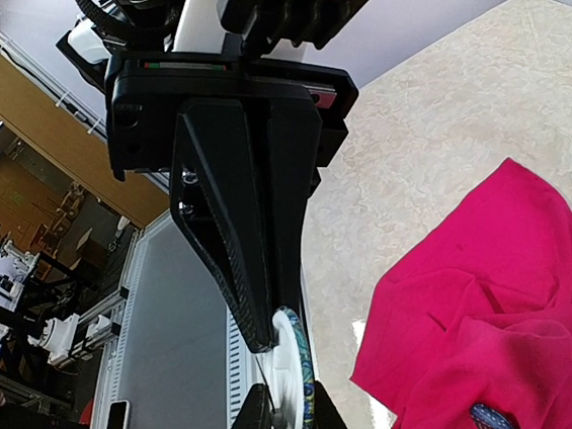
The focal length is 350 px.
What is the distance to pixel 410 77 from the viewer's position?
24.32 inches

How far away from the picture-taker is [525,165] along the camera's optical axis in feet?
1.18

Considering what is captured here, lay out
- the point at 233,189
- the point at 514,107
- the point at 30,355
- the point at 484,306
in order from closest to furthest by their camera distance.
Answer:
1. the point at 233,189
2. the point at 484,306
3. the point at 514,107
4. the point at 30,355

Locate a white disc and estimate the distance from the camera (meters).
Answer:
[295,378], 0.081 meters

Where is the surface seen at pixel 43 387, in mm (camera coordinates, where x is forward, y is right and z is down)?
(2366, -2251, 1604)

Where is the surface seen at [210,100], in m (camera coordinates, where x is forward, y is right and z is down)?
(0.102, -0.024, -0.036)

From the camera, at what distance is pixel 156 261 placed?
2.686 ft

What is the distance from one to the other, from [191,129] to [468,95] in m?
0.54

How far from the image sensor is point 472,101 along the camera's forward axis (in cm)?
47.8

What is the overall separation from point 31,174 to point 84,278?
264.7 cm

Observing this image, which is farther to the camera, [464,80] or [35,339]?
[35,339]

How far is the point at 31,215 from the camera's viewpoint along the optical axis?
4220 millimetres

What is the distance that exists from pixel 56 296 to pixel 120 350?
319.6cm

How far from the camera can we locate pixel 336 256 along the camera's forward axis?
0.48 meters

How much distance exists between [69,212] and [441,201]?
18.733ft

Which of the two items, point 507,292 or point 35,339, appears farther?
point 35,339

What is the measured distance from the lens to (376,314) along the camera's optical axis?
38.3 cm

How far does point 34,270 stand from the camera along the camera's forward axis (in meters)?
2.49
